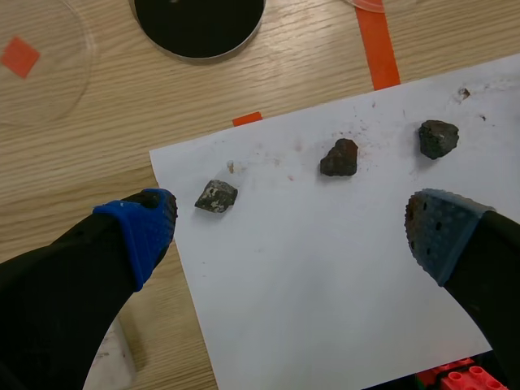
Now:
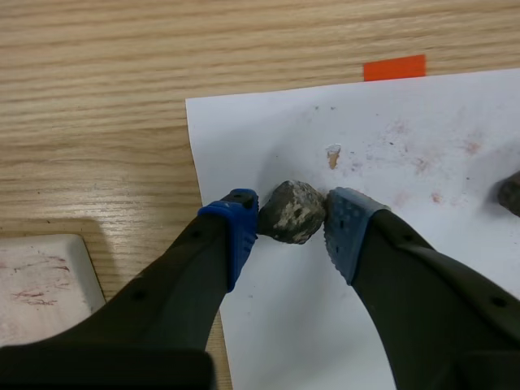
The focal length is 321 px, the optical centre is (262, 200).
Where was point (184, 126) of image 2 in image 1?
[150, 165]
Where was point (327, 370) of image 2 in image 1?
[267, 312]
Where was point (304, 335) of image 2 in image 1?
[244, 286]
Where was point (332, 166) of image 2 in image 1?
[231, 172]
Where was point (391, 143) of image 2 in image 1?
[257, 153]
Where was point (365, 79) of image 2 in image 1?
[234, 125]
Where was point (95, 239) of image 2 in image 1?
hidden
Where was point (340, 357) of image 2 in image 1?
[272, 299]
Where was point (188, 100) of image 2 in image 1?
[150, 151]
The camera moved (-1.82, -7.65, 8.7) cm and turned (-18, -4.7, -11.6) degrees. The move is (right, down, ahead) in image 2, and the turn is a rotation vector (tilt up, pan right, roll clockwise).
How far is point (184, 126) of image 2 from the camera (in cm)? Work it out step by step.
Same point in image 1: (150, 165)
Lens distortion: small
Corrected for the turn = (150, 165) rotated by (18, 4.7, 11.6) degrees = (190, 37)
Disparity in y = 37 - 126 = -89 px
Pixels from centre = 37 - 200 = -163 px
Depth = (focal length · move down - pixels from centre · move ahead) / disparity = (321 · (-7.65) - (-163) · 8.7) / (-89) = (-2455.65 - (-1418.1)) / (-89) = -1037.55 / (-89) = 11.7 cm
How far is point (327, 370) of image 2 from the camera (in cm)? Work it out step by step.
Same point in image 1: (267, 312)
Lens distortion: small
Corrected for the turn = (267, 312) rotated by (18, 4.7, 11.6) degrees = (281, 209)
Disparity in y = 209 - 370 = -161 px
Pixels from centre = 209 - 200 = 9 px
Depth = (focal length · move down - pixels from centre · move ahead) / disparity = (321 · (-7.65) - 9 · 8.7) / (-161) = (-2455.65 - 78.3) / (-161) = -2533.95 / (-161) = 15.7 cm
